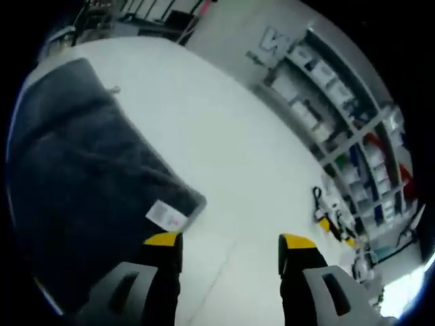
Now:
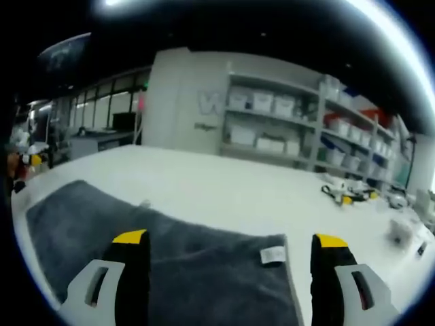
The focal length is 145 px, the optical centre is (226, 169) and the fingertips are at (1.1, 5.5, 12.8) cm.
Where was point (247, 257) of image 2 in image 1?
[137, 194]
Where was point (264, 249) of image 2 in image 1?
[161, 202]
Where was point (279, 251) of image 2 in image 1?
[174, 219]
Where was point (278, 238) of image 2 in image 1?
[193, 199]
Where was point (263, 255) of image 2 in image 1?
[153, 208]
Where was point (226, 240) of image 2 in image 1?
[138, 159]
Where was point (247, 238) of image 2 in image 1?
[158, 174]
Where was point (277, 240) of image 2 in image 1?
[188, 203]
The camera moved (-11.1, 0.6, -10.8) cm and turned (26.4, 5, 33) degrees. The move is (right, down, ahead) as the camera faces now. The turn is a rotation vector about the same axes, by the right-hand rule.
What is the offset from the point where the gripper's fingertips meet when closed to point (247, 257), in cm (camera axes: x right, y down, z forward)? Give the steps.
Same point in image 1: (137, 194)
Lens distortion: too large to triangulate
Estimated depth ~ 22.3 cm
Right of the camera ~ 3.7 cm
Down from the camera ~ 15.7 cm
From the fingertips = (right, down, depth) - fingertips = (3.7, 15.7, 22.3) - (1.1, 5.5, 12.8) = (2.6, 10.2, 9.5) cm
Would closing now pinch that exact spot? no
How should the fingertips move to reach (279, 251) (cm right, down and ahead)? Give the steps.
Same point in image 1: (174, 219)
Lens distortion: too large to triangulate
Estimated depth ~ 22.2 cm
Right of the camera ~ 9.8 cm
Down from the camera ~ 15.1 cm
From the fingertips = (right, down, depth) - fingertips = (9.8, 15.1, 22.2) - (1.1, 5.5, 12.8) = (8.7, 9.6, 9.4) cm
Would closing now pinch that exact spot? no
